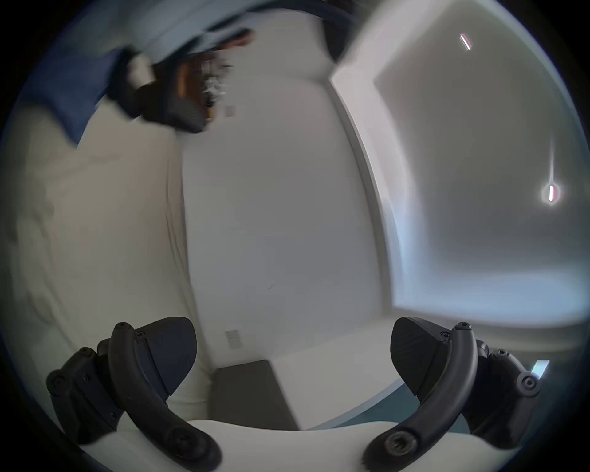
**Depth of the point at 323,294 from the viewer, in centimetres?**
approximately 156.5 cm

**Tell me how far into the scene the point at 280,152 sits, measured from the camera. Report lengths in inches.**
approximately 62.4 in

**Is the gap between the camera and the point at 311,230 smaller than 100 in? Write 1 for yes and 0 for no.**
1

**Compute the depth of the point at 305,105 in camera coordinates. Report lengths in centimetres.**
approximately 177.2 cm

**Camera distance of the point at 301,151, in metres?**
approximately 1.666 m

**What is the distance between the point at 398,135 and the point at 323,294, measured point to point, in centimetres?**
approximately 190.7 cm

